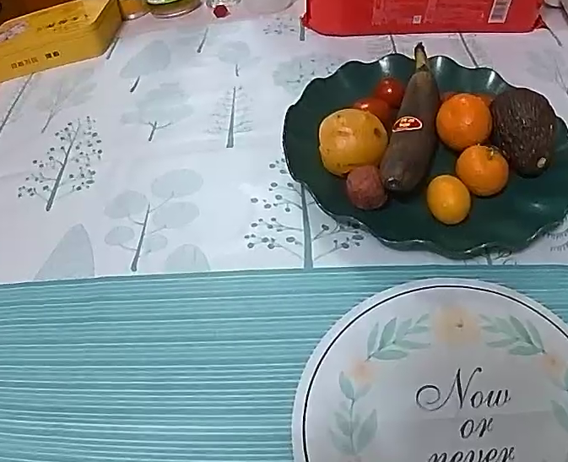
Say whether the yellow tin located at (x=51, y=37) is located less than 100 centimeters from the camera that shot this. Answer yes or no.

Yes.

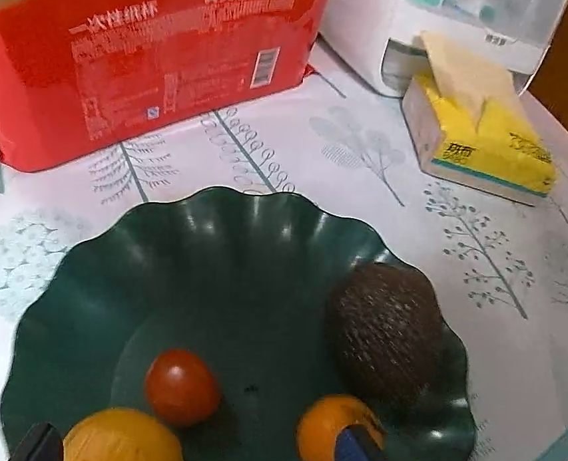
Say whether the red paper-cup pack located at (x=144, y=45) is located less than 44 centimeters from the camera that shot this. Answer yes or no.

Yes.

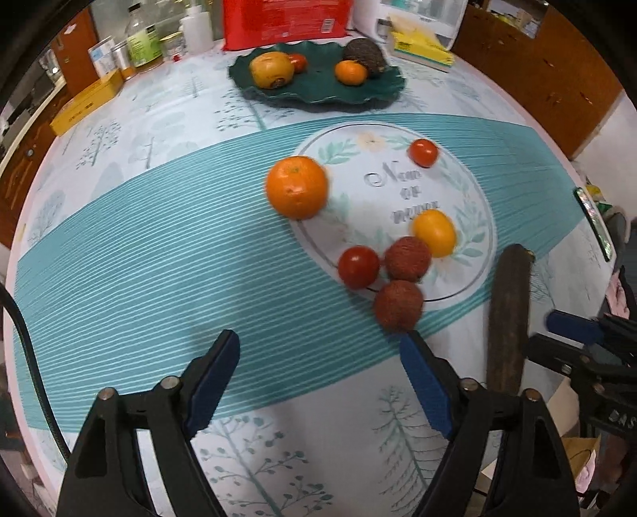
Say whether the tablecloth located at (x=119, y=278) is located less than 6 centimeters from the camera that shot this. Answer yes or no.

No.

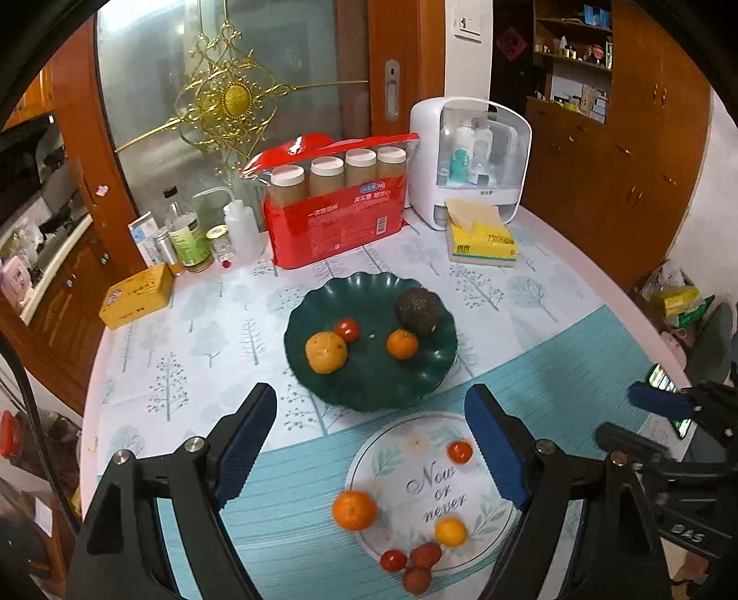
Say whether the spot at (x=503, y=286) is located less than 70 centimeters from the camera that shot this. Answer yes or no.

Yes.

